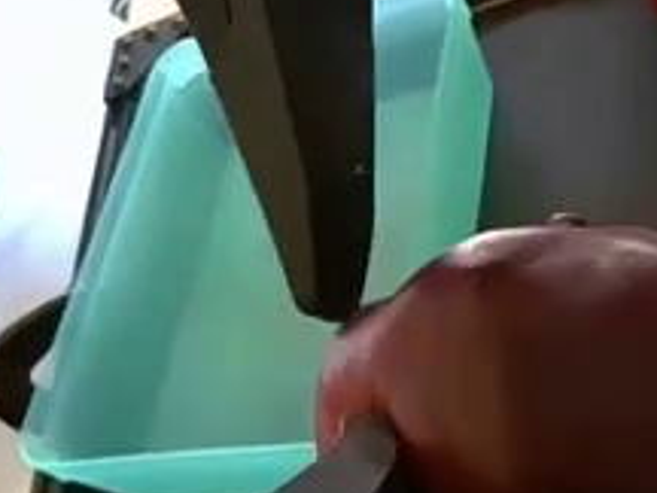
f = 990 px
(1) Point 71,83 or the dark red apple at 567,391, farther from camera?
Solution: point 71,83
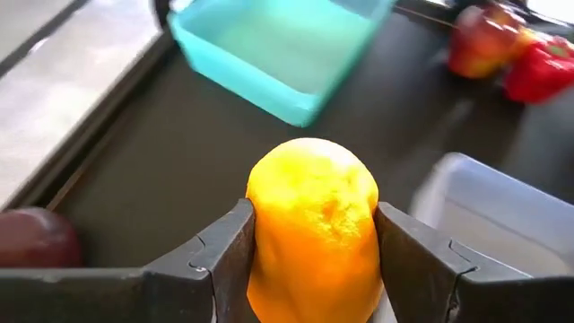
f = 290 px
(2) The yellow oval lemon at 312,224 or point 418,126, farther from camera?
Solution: point 418,126
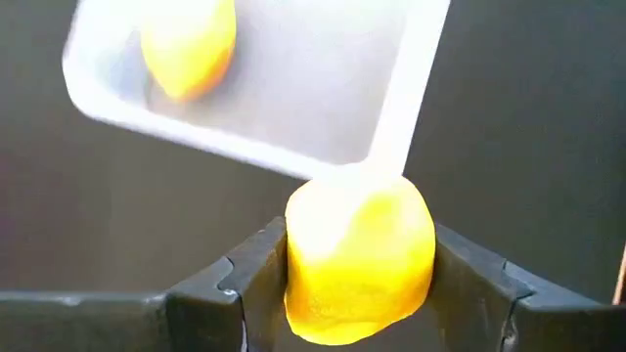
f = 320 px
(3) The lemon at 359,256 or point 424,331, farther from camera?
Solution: point 424,331
